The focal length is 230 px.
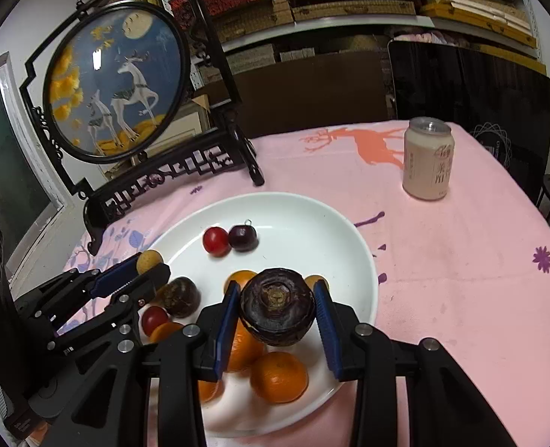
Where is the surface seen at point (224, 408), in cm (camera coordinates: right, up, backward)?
(-4.0, -14.1, -13.1)

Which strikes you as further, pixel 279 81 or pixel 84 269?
pixel 279 81

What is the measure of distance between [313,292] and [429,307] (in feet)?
0.388

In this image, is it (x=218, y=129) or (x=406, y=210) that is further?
(x=218, y=129)

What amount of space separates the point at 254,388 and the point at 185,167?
0.377 metres

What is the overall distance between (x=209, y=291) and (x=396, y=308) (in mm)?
178

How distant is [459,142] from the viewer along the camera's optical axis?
30.6 centimetres

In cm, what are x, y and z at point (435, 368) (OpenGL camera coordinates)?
(5.3, -4.8, -5.1)

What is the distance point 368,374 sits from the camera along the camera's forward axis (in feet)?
0.181

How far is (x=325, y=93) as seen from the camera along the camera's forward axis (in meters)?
0.862

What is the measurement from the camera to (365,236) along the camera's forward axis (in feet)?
0.746

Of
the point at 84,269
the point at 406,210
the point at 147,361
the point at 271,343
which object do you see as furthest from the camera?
the point at 84,269

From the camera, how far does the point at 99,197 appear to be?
1.247ft

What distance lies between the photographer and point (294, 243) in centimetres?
24.1

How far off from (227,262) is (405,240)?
0.629ft

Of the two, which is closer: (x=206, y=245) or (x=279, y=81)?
(x=206, y=245)

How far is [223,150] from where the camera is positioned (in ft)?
1.297

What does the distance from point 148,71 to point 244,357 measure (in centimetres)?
41.4

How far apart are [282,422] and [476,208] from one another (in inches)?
11.64

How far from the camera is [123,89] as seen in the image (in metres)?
0.278

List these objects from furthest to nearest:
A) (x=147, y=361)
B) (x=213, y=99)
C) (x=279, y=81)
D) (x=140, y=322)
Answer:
(x=213, y=99), (x=279, y=81), (x=140, y=322), (x=147, y=361)

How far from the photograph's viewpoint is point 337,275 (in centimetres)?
19.6

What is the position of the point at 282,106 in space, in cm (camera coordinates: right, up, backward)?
(3.2, 53.1, -95.1)
